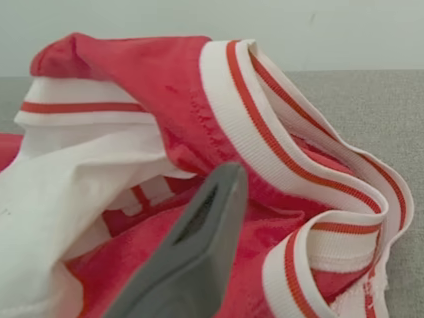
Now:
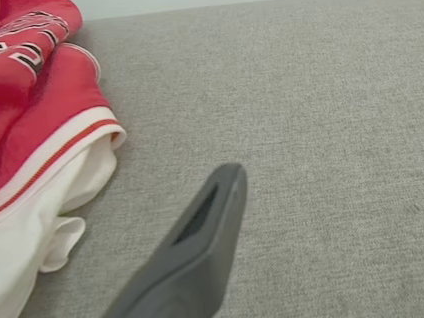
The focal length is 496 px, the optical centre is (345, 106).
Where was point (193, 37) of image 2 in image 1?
[347, 104]
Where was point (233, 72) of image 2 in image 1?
[389, 146]
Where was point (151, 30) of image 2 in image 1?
[306, 91]
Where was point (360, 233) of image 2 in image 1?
out of view
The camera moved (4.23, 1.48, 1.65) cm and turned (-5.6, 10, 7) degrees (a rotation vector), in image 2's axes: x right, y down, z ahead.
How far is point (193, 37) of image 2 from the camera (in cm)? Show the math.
Same point in image 1: (347, 104)
Lens distortion: small
Without the rotation = (347, 104) rotated by (5.6, -10, -7) degrees = (256, 60)
Disparity in x = 256 - 193 = 63 px
Pixels from centre = 256 - 345 = -89 px
Depth = (focal length × move right - pixels from centre × move ahead) / disparity = (496 × 4.23 - (-89) × 1.65) / 63 = (2098.08 - (-146.85)) / 63 = 2244.93 / 63 = 35.6 cm
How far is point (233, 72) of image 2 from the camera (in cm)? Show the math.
Same point in image 1: (389, 146)
Lens distortion: small
Without the rotation = (389, 146) rotated by (5.6, -10, -7) degrees = (304, 97)
Disparity in x = 304 - 233 = 71 px
Pixels from centre = 304 - 345 = -41 px
Depth = (focal length × move right - pixels from centre × move ahead) / disparity = (496 × 4.23 - (-41) × 1.65) / 71 = (2098.08 - (-67.65)) / 71 = 2165.73 / 71 = 30.5 cm
